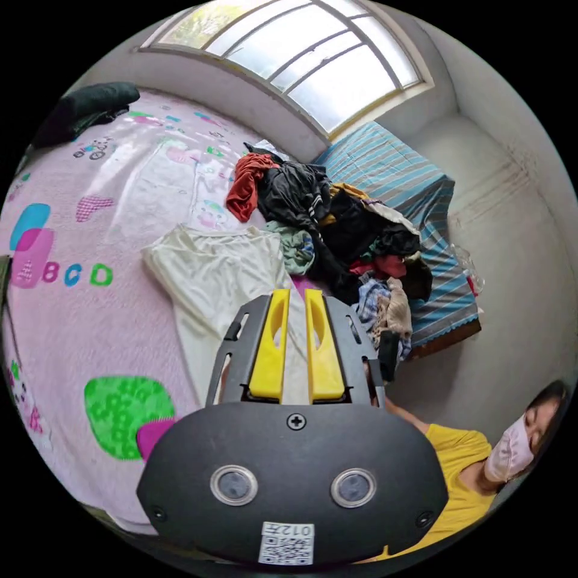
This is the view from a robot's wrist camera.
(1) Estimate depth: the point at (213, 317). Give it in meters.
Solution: 0.443
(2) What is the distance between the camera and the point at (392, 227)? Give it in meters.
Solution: 1.150
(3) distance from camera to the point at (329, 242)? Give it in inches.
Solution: 46.3
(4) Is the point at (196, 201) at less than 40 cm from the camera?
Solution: no
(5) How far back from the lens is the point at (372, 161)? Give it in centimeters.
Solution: 168.7
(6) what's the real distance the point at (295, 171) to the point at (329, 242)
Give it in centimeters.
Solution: 56.7
